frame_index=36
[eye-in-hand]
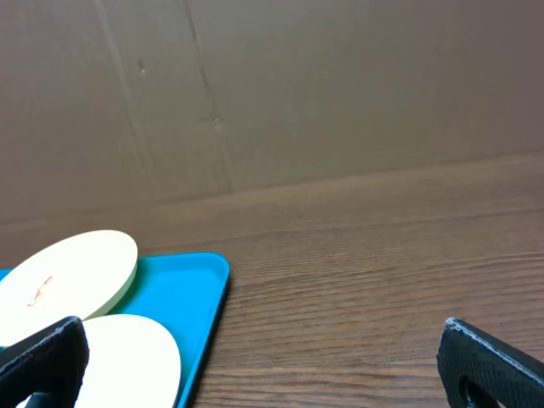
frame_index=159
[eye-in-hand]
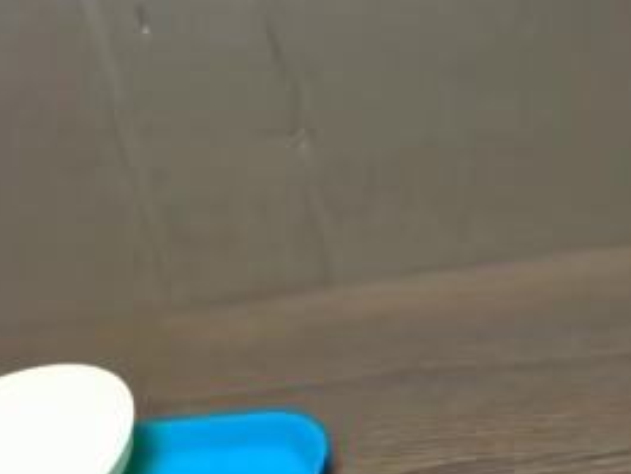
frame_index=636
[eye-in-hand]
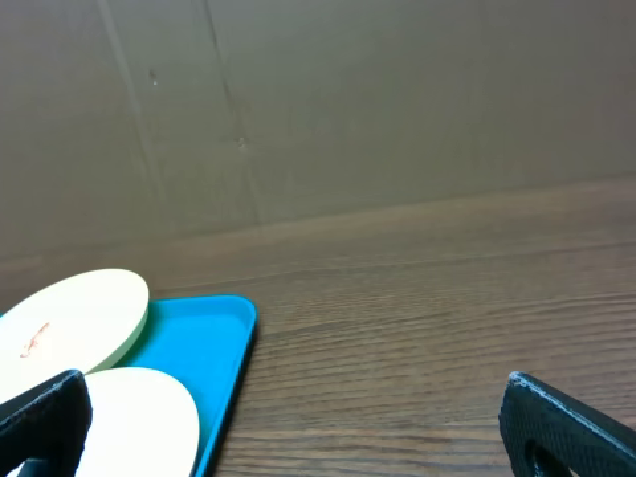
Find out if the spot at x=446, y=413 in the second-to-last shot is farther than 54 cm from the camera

No.

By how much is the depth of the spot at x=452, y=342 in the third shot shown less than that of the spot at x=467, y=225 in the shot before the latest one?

25.4 cm.

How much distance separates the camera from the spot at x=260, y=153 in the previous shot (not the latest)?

63.1 cm.

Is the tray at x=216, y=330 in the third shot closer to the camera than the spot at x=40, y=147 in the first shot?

Yes.

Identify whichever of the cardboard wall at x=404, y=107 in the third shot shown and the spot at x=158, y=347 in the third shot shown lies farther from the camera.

The cardboard wall at x=404, y=107 in the third shot shown.

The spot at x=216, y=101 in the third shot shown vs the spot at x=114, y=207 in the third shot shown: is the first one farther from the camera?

No.

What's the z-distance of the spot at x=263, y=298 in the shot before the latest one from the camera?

65.4 cm.

